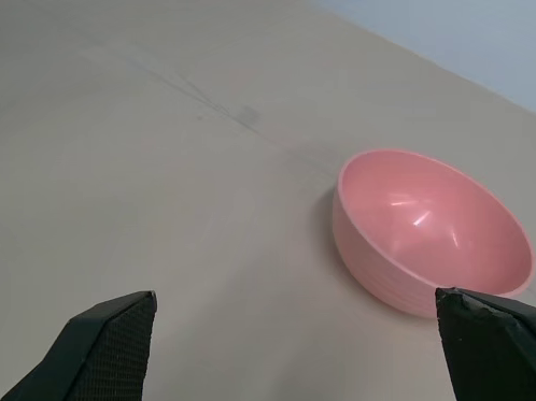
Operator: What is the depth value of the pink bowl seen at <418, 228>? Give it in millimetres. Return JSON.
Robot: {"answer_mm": 325}
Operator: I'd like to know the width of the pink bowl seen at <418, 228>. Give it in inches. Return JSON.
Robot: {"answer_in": 4.9}
